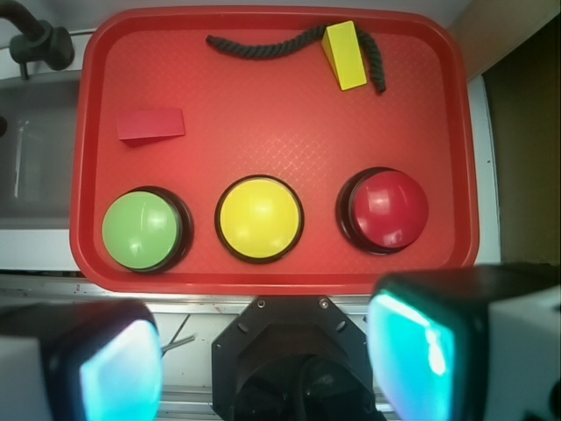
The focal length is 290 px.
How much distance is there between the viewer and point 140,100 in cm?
29.6

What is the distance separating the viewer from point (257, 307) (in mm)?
276

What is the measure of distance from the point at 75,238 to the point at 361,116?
0.313m

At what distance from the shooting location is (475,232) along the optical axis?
0.912 ft

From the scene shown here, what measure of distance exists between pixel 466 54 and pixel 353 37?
0.414 ft

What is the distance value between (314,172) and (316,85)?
91mm

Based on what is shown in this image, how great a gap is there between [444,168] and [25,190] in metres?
0.463

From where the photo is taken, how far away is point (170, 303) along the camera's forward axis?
0.287 metres

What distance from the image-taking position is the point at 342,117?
29.4cm

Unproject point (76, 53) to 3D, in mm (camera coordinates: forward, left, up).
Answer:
(311, 219, 186)

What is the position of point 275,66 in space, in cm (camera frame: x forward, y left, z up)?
(29.8, -0.9, 15.5)

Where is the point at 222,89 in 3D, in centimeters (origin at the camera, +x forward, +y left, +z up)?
(29.6, 4.6, 13.0)

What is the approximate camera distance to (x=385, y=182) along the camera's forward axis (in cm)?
26.3

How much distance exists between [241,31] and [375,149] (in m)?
0.189

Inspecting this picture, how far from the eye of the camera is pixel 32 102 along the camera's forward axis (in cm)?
31.8

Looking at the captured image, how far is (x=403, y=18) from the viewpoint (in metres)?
0.283

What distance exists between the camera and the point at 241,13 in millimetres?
284

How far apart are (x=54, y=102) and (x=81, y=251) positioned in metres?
0.184
